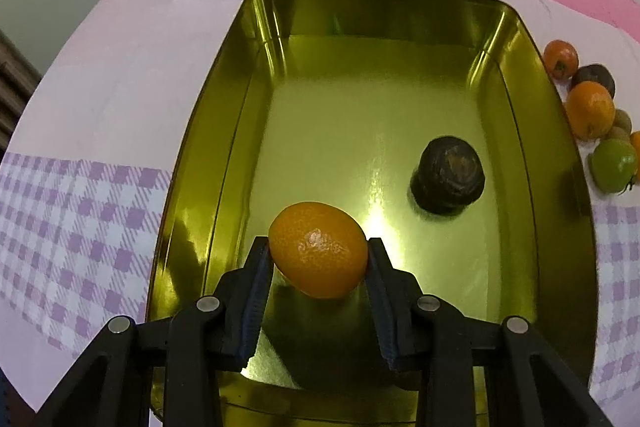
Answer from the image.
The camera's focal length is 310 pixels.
is the dark brown fruit @ x=449, y=174 down or up from the orange mandarin in the frame
up

In this wrist-camera shot, is the orange mandarin to the right or the left of the gold tin @ x=201, y=107?
right

Would the orange mandarin turn out too wide for fingers spreading to 55 millimeters? Write 1 for yes and 0 for no.
0

Which horizontal direction in the frame leads the dark brown fruit @ x=449, y=174 to the gold tin @ x=201, y=107?
left

Relative to the photo, should the orange mandarin be pushed down or up so it arrives at the gold tin @ x=201, y=107?
up

